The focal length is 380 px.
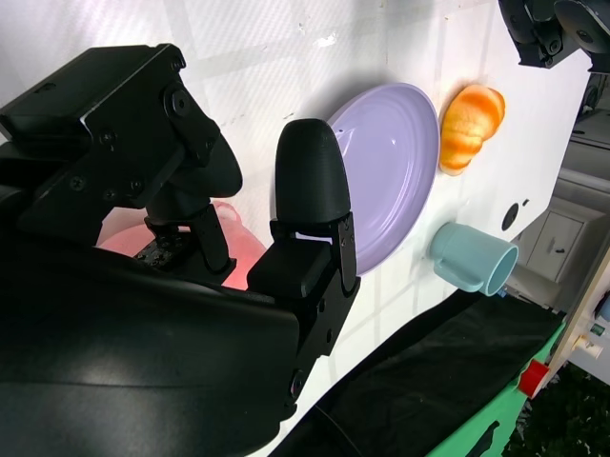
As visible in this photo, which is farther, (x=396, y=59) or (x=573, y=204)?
(x=573, y=204)

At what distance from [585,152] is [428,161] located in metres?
2.21

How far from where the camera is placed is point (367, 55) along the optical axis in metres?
0.31

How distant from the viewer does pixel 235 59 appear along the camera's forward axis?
0.24m

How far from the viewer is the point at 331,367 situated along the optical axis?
497 millimetres

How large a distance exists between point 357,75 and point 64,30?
21.2 centimetres

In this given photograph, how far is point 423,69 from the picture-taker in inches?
14.38

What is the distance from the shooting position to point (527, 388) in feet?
3.21

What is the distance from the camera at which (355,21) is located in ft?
0.95

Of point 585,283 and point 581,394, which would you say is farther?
point 581,394

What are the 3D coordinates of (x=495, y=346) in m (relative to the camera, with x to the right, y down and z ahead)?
(0.491, 0.301, 0.977)

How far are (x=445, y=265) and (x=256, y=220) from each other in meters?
0.32

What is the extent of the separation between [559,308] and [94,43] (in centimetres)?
237.7

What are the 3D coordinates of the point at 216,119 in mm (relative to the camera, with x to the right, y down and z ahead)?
(-60, -74, 248)

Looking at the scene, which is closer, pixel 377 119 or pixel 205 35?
pixel 205 35

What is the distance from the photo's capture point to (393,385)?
0.90 metres

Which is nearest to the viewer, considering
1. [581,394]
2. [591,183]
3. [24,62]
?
[24,62]

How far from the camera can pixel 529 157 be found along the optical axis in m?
0.66

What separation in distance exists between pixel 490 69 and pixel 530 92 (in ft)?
0.48

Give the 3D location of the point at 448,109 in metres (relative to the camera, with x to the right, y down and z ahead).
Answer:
(0.156, -0.135, 0.416)

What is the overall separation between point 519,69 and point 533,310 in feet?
2.62

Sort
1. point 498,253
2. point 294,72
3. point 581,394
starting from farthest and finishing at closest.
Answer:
point 581,394 > point 498,253 > point 294,72

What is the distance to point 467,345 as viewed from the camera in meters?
0.98
